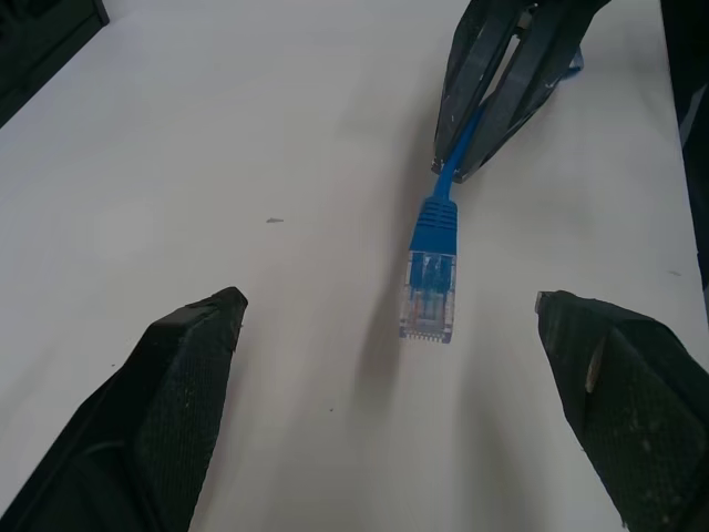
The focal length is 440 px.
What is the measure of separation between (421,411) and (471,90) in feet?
0.325

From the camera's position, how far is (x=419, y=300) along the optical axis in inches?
4.38

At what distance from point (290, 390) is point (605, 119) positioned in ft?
0.671

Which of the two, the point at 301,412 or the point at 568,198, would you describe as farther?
the point at 568,198

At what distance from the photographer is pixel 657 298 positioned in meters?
0.158

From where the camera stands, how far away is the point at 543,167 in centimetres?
19.8

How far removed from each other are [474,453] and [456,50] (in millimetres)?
124

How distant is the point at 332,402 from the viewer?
133mm

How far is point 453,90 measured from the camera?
0.134m

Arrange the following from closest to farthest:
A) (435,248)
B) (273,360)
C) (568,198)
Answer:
(435,248) < (273,360) < (568,198)

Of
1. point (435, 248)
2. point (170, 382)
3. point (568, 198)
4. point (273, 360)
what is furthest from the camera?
point (568, 198)

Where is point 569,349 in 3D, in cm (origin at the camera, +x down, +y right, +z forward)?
(1.6, 4.2, 8.5)

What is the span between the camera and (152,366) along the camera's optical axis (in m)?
0.067

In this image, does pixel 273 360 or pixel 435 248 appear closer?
pixel 435 248

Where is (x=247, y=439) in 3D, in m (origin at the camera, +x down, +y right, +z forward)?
(0.050, -0.031, 0.126)

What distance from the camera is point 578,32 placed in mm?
129

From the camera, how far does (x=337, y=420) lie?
130 mm

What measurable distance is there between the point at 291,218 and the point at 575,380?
12.7cm

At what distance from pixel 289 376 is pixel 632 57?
0.886 feet

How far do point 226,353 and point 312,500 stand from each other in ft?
0.176

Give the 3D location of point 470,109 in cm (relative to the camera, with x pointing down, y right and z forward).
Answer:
(-4.8, 3.5, 13.2)

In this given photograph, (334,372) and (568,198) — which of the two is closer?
(334,372)

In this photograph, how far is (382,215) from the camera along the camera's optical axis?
0.182 meters
